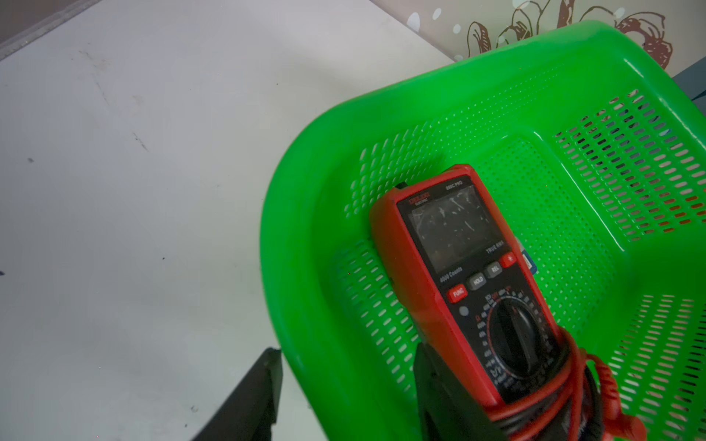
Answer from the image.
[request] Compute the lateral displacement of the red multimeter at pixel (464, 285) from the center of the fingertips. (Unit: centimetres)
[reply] Something like 6.7 cm right.
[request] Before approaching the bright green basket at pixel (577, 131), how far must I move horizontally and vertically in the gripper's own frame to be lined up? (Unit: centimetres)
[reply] Shift 24.5 cm right and 4.4 cm up.
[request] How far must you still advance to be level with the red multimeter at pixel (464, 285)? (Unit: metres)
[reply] It's 0.048 m.
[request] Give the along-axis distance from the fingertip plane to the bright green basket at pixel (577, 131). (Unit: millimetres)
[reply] About 212 mm along the axis.
